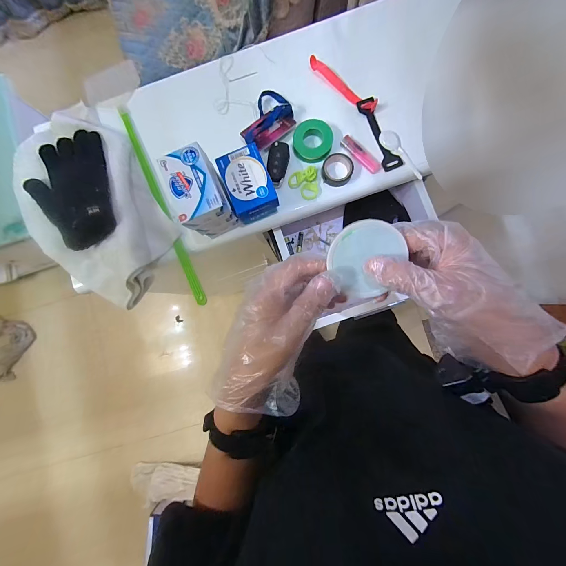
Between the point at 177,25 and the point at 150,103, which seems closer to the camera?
the point at 150,103

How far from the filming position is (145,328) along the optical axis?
5.312ft

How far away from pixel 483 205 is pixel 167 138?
37.85 inches

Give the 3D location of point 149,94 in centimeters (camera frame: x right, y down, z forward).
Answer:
(-23.5, -33.5, 47.0)

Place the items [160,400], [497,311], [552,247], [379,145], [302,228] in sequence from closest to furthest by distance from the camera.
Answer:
1. [497,311]
2. [379,145]
3. [302,228]
4. [552,247]
5. [160,400]

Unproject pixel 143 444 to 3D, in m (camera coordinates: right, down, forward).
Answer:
(-0.851, 0.975, 1.674)

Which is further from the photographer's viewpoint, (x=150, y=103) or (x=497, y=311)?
(x=150, y=103)

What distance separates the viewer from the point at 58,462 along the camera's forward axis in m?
1.469

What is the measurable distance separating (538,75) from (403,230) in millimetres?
805

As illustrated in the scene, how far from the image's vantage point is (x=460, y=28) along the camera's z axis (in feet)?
2.246

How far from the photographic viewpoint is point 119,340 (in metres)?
1.600

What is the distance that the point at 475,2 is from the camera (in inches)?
25.02

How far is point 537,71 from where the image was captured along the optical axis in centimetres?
62.8

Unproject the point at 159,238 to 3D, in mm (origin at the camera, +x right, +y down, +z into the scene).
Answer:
(-218, -80, 476)

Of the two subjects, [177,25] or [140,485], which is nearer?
[177,25]

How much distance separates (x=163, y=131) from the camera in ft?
1.554

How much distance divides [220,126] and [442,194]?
86.1 cm

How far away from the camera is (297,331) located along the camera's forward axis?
8.46 inches

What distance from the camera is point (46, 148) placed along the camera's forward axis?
46.9 centimetres

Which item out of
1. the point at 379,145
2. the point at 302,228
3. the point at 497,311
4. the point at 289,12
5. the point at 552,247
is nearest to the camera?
the point at 497,311

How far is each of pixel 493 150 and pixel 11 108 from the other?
191.8 cm

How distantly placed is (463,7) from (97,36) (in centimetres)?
220.0

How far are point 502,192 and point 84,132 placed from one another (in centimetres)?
108.3
